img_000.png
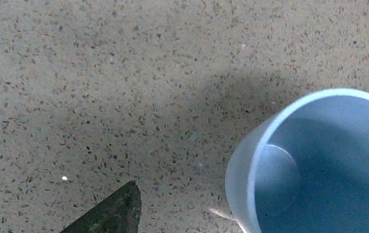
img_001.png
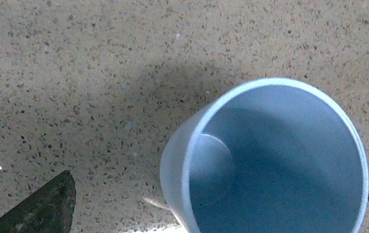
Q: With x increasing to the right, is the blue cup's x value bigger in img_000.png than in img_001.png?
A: yes
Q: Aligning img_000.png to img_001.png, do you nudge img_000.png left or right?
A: left
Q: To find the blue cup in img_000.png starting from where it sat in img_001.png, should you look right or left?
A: right
